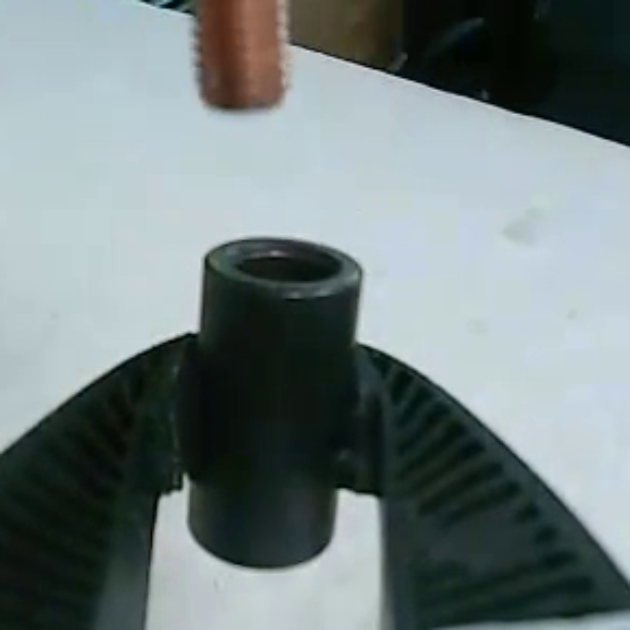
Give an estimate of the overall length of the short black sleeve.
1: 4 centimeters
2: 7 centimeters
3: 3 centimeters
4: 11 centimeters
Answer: 1
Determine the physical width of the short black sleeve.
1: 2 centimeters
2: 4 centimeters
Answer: 1
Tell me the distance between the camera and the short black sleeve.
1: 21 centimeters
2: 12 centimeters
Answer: 2
